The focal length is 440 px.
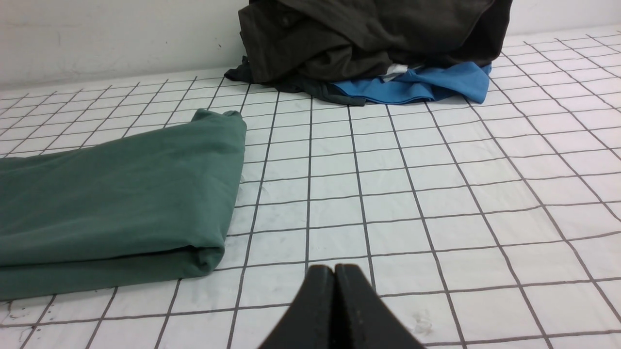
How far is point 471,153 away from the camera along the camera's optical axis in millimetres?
445

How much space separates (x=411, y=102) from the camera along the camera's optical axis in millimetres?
563

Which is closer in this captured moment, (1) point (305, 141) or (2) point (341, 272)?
(2) point (341, 272)

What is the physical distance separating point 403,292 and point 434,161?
0.177 m

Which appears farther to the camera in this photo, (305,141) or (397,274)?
(305,141)

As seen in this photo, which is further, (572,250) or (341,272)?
(572,250)

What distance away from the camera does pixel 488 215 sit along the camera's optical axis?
360 millimetres

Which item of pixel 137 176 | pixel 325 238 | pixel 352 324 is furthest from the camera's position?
pixel 137 176

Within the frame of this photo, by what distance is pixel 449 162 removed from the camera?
17.11 inches

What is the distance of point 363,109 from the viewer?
0.562 meters

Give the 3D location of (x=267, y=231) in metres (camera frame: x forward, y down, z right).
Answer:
(0.374, 0.042, -0.045)

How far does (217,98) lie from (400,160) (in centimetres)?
32.4

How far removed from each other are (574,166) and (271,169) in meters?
0.290

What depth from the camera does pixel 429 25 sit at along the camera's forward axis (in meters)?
0.564

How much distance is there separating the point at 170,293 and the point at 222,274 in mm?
39

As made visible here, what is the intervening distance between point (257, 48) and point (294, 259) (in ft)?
1.285

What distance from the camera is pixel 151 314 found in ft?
1.022

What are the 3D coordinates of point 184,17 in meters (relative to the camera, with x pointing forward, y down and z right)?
(0.728, -0.272, -0.223)

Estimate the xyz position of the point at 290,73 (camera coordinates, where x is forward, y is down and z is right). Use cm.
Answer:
(63.1, -15.7, -4.2)

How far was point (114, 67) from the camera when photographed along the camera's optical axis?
2.549ft

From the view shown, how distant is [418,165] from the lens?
43.7 cm

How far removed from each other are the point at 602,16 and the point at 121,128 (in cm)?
77.5

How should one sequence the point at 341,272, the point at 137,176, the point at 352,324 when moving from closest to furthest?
1. the point at 352,324
2. the point at 341,272
3. the point at 137,176
